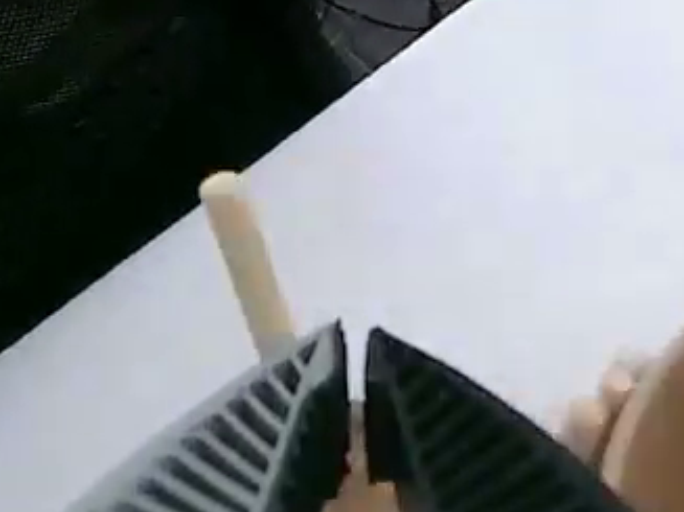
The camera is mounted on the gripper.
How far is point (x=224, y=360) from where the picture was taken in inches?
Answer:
Point (x=224, y=360) sits about 14.3 inches away.
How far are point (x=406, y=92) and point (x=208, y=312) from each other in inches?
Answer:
My estimate is 4.8 inches.
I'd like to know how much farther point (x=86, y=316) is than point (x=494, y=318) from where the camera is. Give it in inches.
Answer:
The gap is 2.1 inches.
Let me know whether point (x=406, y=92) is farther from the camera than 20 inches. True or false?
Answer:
false
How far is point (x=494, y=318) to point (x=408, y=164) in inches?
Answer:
Around 3.1 inches, point to point.
